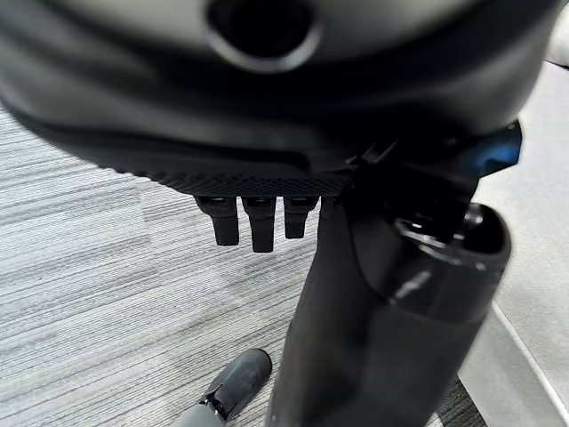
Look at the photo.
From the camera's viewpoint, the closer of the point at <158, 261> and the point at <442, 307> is the point at <442, 307>.
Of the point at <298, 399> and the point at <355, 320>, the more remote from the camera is the point at <298, 399>.
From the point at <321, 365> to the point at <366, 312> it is 27 millimetres.
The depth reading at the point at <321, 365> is 83 millimetres.
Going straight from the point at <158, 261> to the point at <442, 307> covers 603 millimetres.
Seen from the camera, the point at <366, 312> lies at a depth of 69 millimetres.
